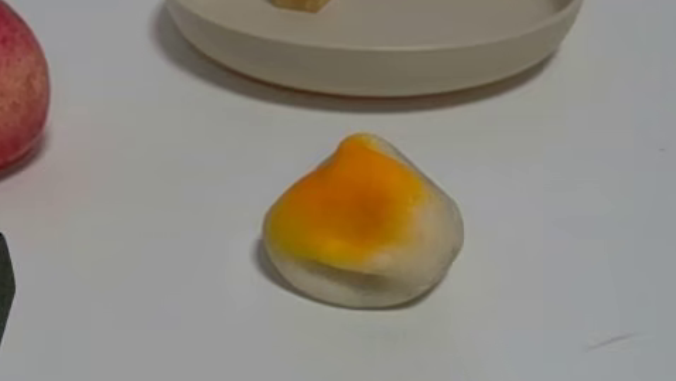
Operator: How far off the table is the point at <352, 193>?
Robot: About 37 millimetres.
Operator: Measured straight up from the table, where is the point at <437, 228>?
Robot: About 28 millimetres.
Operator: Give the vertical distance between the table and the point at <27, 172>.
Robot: About 0 millimetres.
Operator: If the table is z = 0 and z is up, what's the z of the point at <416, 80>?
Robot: About 16 millimetres.
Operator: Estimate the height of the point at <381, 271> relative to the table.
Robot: About 18 millimetres.
